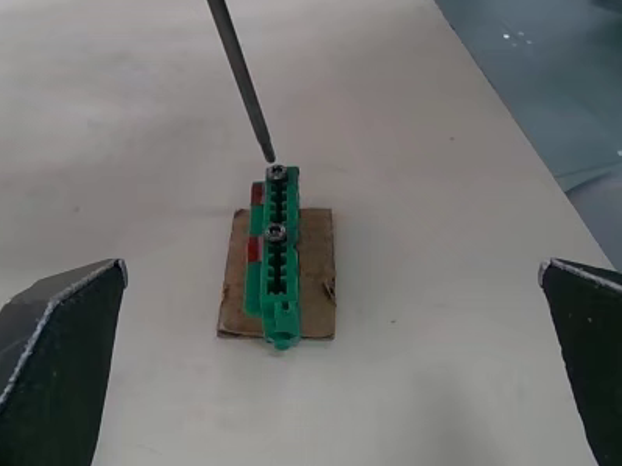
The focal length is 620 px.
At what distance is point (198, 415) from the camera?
0.427 feet

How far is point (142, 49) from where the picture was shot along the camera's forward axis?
0.23m

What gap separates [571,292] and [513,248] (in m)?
0.07

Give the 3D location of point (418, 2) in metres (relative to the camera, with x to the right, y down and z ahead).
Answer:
(0.043, -0.092, 0.247)

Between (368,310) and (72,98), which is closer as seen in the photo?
(368,310)

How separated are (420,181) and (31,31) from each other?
16.8 centimetres

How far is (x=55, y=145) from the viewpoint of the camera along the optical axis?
0.19m

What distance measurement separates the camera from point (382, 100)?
20.3cm

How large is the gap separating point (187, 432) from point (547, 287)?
77 millimetres

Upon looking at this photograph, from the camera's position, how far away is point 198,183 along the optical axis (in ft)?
0.58

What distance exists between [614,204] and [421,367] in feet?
0.83

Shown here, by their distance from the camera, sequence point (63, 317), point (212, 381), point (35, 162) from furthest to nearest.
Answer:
point (35, 162)
point (212, 381)
point (63, 317)

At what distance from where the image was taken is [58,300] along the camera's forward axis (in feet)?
0.25

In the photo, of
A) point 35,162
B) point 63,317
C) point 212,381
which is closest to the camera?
point 63,317

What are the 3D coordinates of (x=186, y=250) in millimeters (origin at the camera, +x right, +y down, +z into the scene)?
(-33, 4, 161)

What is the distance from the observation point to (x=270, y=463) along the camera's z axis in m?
0.12

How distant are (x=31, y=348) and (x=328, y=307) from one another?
3.48 inches

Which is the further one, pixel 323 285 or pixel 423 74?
pixel 423 74

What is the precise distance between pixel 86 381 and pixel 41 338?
0.01 metres

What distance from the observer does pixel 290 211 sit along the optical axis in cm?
15.4

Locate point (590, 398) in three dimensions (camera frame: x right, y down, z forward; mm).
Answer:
(40, 24, 88)

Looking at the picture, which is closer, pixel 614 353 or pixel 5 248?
pixel 614 353

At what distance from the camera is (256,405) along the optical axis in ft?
0.43
